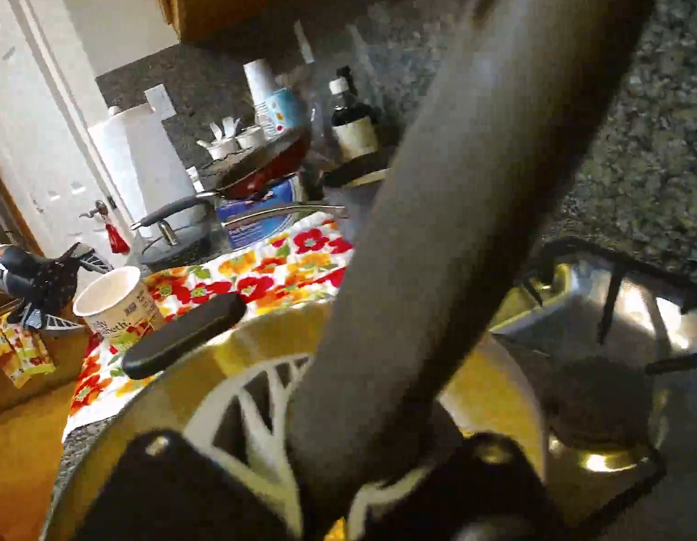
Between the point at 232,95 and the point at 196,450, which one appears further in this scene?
the point at 232,95

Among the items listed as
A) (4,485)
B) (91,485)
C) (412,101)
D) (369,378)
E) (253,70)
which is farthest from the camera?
(4,485)

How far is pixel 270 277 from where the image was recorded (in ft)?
2.055

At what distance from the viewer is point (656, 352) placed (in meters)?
0.307

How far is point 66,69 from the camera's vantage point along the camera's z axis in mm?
1375

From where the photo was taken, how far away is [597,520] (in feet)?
0.664

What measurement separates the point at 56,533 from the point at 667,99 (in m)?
0.475

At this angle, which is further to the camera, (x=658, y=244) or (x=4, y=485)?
(x=4, y=485)

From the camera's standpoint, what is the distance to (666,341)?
309 millimetres

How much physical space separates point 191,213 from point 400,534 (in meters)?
0.907

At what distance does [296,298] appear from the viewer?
0.523 m

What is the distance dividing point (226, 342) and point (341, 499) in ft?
0.629

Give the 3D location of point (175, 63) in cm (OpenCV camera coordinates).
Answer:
(-58.5, -69.9, 140.3)

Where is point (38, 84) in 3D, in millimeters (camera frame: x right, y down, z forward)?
(-1165, -690, 1463)

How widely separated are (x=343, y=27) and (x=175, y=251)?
0.551 metres

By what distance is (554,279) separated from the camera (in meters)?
0.418

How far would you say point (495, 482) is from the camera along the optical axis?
73 mm

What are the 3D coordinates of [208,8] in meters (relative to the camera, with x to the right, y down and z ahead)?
(-0.346, -0.653, 1.016)

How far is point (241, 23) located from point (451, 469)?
1.649m

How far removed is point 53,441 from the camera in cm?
192.2

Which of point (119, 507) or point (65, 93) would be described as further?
point (65, 93)

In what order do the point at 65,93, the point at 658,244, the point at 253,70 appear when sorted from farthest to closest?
the point at 65,93, the point at 253,70, the point at 658,244

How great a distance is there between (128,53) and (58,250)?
1.154 m
